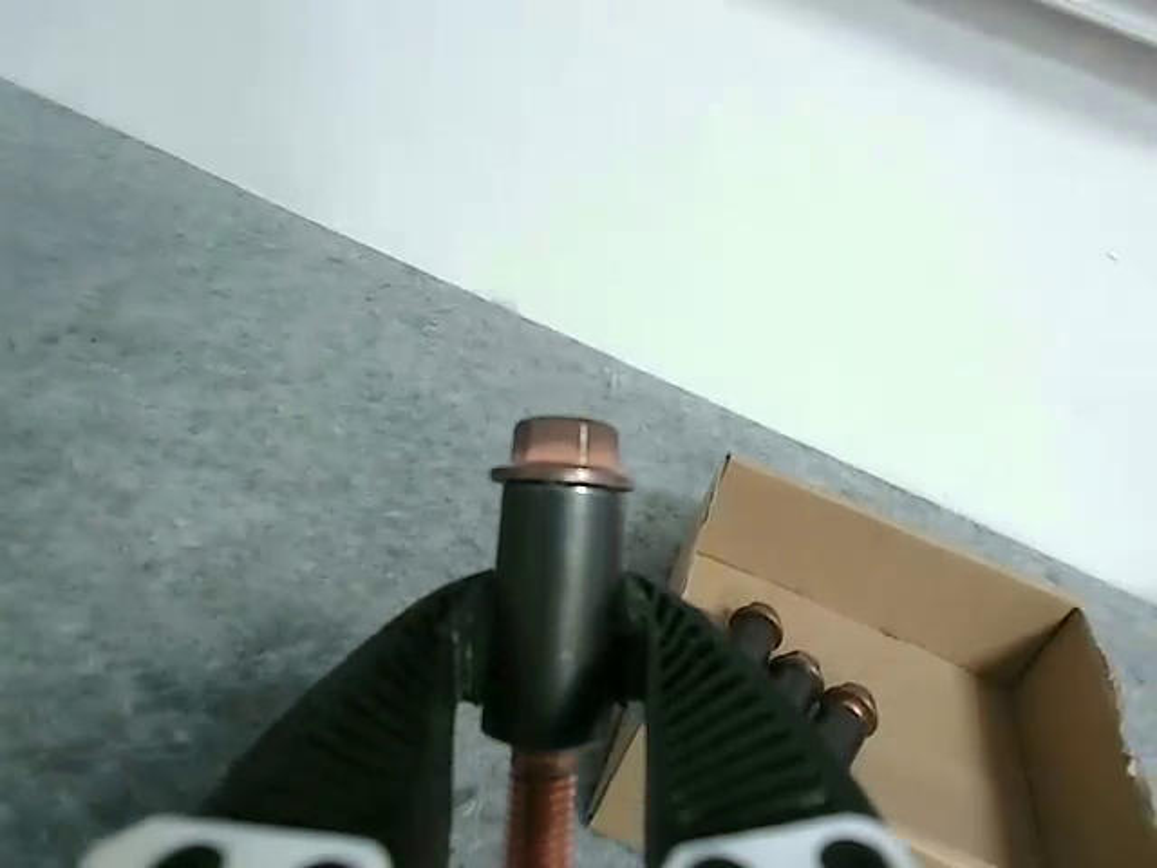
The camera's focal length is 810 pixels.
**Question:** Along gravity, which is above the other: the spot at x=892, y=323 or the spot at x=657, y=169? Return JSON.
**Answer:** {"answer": "spot at x=657, y=169"}

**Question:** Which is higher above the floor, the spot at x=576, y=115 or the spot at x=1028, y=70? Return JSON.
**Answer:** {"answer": "spot at x=1028, y=70"}

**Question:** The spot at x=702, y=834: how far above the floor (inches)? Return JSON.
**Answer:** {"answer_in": 5.6}

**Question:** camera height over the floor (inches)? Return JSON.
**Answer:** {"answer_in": 8.2}

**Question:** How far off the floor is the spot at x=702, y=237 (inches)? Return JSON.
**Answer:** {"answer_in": 3.4}

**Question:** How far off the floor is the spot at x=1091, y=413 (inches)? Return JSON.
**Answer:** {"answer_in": 3.2}

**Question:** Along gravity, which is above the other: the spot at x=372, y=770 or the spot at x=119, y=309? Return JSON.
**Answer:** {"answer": "spot at x=372, y=770"}

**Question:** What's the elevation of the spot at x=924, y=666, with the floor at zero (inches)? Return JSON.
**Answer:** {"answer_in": 0.0}

